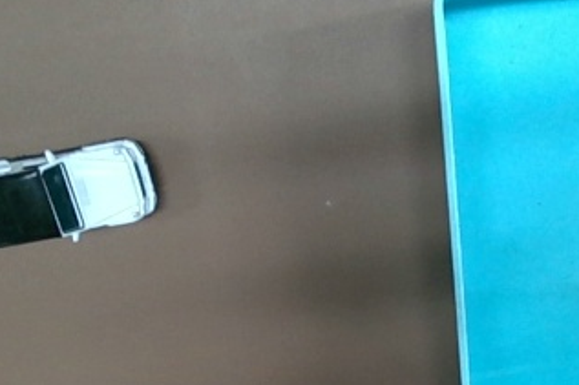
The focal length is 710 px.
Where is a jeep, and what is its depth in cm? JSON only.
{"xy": [46, 197], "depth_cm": 41.4}
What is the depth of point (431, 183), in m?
0.460
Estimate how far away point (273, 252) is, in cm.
47.8
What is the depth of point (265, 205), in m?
0.466
